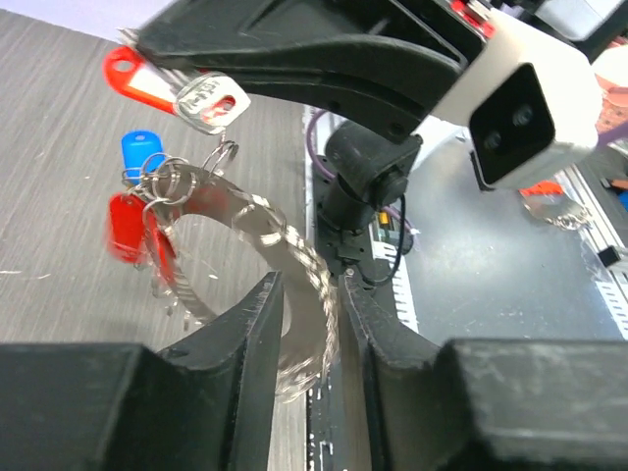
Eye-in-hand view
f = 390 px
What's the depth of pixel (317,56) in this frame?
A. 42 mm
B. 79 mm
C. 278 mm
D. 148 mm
D
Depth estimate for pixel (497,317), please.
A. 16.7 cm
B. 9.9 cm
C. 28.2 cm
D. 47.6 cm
D
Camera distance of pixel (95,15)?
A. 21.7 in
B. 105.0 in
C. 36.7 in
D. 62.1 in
A
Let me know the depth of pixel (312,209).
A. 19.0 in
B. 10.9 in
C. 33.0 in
A
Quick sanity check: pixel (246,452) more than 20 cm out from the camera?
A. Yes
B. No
B
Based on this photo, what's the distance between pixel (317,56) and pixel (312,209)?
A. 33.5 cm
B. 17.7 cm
A
